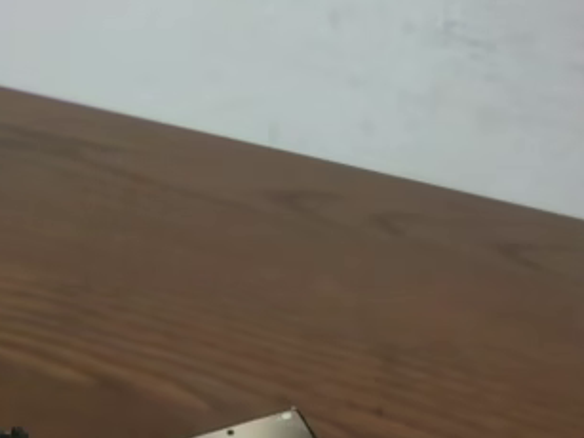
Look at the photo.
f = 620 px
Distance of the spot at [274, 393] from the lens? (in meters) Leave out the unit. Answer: 0.335
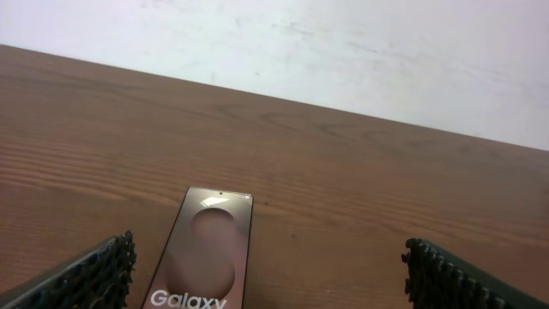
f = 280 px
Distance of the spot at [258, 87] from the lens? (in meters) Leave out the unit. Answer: 0.598
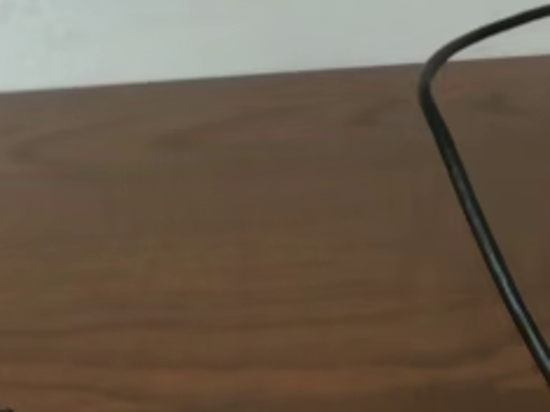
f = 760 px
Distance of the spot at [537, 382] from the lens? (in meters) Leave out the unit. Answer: 0.312
